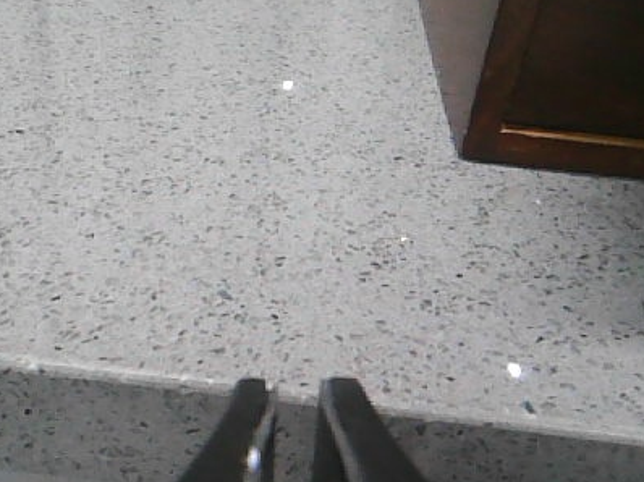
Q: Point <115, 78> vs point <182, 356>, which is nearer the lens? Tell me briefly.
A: Looks like point <182, 356>.
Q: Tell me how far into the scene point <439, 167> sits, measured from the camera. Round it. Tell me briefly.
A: It's roughly 0.27m from the lens.
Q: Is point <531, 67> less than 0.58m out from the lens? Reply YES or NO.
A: YES
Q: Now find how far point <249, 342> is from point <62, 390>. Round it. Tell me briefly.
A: Looks like 0.05m.
